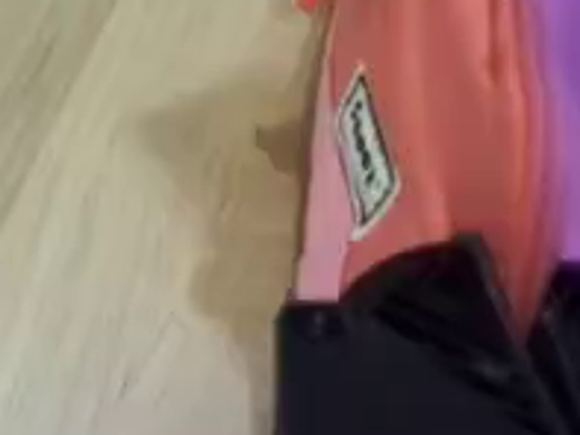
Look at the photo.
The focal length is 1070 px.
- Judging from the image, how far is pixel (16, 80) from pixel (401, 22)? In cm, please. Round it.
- 14cm
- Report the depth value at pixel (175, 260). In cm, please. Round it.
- 27cm
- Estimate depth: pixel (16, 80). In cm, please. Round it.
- 30cm
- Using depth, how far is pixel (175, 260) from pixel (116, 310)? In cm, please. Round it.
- 2cm
